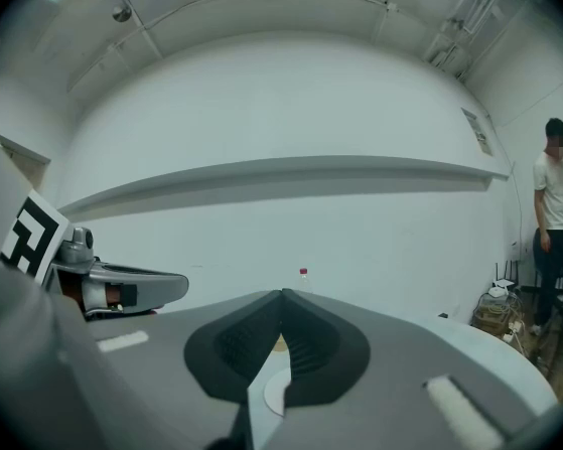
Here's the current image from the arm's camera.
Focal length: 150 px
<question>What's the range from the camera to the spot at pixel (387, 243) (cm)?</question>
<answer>About 79.6 cm</answer>
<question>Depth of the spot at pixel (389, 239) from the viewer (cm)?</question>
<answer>About 79.9 cm</answer>
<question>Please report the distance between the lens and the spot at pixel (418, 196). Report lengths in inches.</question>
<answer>About 32.6 in</answer>
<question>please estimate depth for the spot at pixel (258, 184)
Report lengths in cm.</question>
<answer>About 86.5 cm</answer>
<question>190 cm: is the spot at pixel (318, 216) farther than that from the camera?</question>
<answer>No</answer>
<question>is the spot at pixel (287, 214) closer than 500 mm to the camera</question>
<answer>No</answer>
